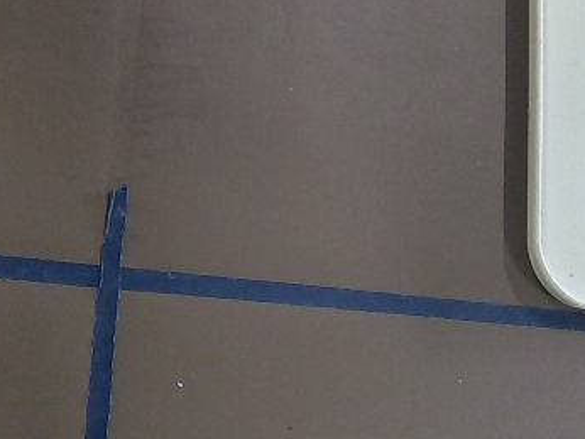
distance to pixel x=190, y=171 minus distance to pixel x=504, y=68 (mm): -65
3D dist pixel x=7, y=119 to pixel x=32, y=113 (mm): 11
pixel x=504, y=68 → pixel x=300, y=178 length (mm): 128
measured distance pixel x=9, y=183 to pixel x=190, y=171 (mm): 77
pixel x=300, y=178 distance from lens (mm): 366
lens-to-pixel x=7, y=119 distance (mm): 326
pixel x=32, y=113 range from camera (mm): 330
